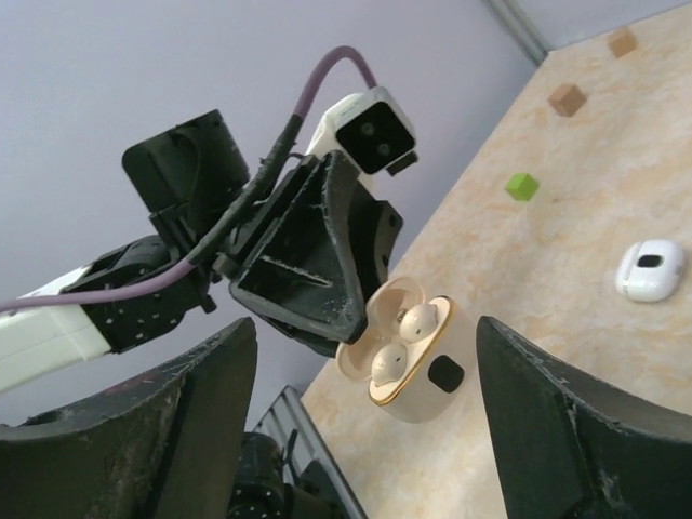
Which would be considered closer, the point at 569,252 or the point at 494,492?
the point at 494,492

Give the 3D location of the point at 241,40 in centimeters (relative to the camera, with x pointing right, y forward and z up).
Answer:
(-14.4, 66.4, 30.6)

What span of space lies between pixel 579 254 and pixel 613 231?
0.037 metres

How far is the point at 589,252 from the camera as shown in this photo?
0.432m

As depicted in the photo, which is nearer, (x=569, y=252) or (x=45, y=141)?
(x=569, y=252)

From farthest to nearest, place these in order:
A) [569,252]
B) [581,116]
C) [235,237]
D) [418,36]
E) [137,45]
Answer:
[418,36]
[137,45]
[581,116]
[569,252]
[235,237]

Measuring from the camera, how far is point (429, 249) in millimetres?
681

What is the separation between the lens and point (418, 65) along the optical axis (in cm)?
75.3

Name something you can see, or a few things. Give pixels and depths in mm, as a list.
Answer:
- wireless bluetooth earbuds (422, 316): 189 mm

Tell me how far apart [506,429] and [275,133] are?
0.642 meters

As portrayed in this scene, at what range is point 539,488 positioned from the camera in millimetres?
91

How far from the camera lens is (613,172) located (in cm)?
47.3

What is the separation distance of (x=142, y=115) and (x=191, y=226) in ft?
1.314

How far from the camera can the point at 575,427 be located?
7.5cm

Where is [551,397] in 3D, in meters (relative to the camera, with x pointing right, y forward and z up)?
(0.039, 0.085, -0.026)

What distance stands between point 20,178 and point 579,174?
0.676m

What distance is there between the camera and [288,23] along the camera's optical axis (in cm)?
68.0

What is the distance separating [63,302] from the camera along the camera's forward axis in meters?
0.323
